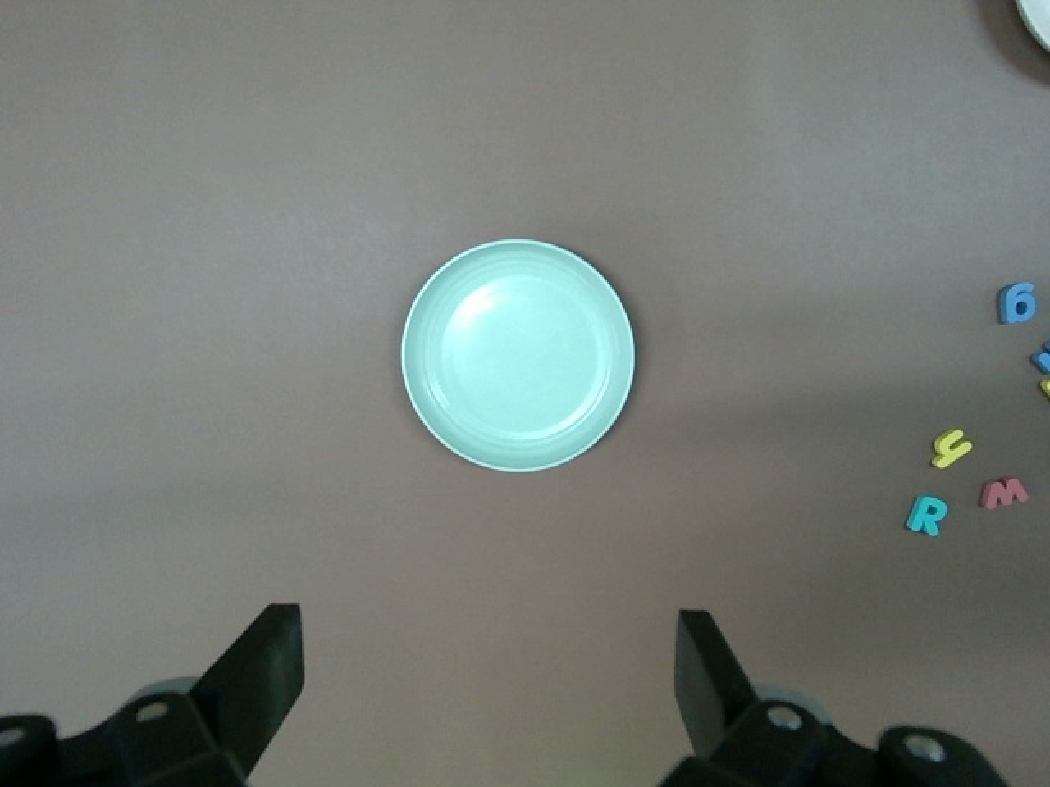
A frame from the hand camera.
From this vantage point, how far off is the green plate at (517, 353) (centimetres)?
56.5
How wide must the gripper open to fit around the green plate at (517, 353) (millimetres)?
201
